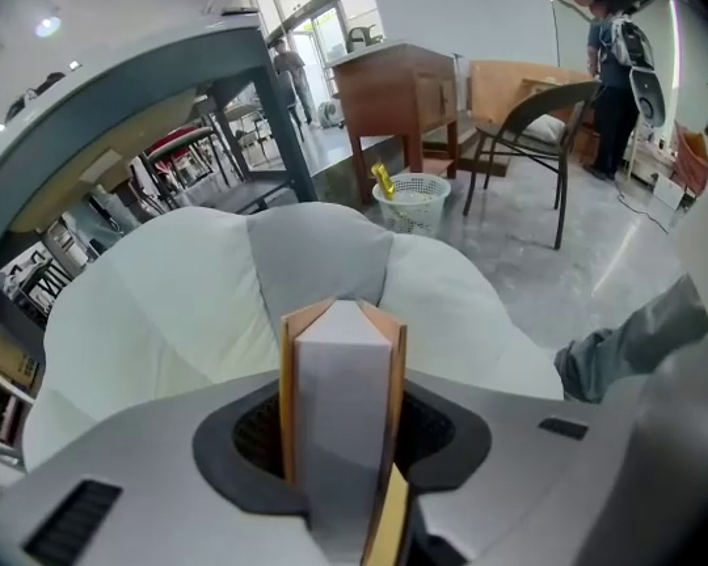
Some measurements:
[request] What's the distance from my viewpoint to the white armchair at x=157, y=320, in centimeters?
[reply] 23.1 cm
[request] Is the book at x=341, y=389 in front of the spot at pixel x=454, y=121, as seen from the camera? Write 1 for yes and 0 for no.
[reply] 1
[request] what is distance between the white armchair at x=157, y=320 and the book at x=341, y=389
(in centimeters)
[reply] 34.1 cm
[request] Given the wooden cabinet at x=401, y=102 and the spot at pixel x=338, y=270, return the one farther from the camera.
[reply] the wooden cabinet at x=401, y=102
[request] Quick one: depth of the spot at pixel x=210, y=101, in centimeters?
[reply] 37.2 cm
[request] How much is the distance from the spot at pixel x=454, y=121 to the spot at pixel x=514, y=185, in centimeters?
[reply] 62.7 cm
